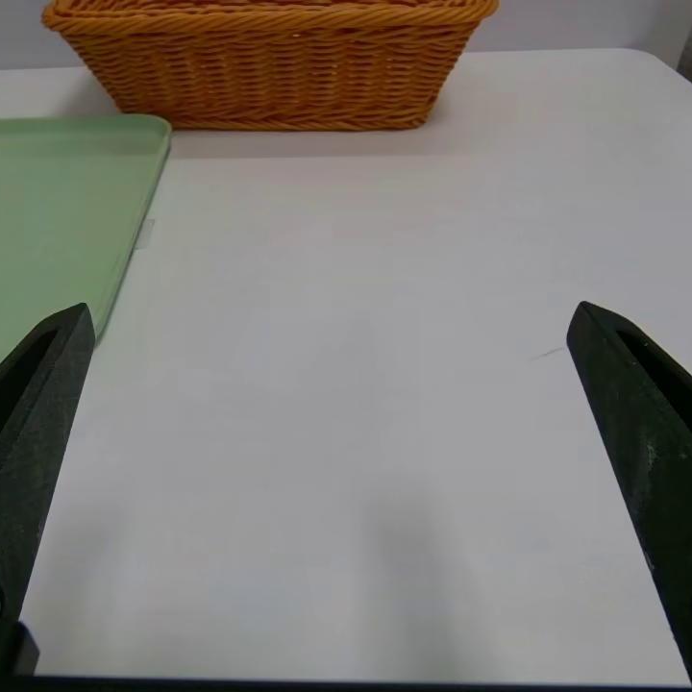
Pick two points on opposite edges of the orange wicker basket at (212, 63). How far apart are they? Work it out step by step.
True size ~ 24.0 cm
Edges: (86, 64), (453, 64)
Apparent size = 453 - 86 = 367 px
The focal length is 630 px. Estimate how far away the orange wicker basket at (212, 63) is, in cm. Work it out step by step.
Depth = focal length * true size / apparent size = 630 * 24.0 / 367 = 41.2 cm
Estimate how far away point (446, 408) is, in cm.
24.4
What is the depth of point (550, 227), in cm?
33.9
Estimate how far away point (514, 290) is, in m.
0.298
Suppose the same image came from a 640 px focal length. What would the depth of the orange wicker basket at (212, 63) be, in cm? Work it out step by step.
Depth = focal length * true size / apparent size = 640 * 24.0 / 367 = 41.9 cm
